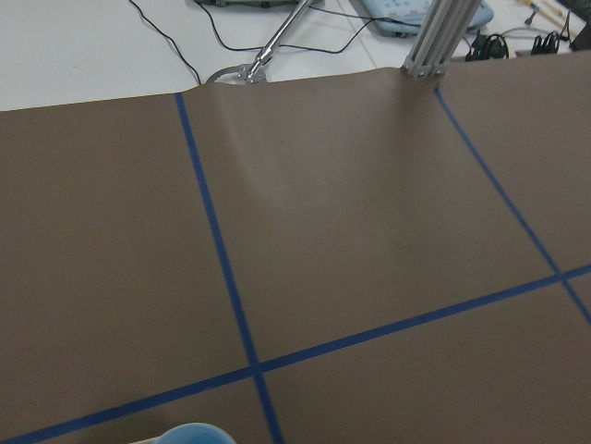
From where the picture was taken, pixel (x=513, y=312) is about 48.2 cm away.
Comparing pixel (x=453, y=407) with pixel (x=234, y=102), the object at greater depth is pixel (x=234, y=102).
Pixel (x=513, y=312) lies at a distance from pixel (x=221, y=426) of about 33.7 cm.
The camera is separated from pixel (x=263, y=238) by 49.7 cm.
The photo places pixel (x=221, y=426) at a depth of 39.7 cm.
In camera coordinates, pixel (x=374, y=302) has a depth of 47.2 cm.
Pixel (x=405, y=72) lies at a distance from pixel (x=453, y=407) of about 47.2 cm.
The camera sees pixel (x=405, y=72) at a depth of 65.5 cm.
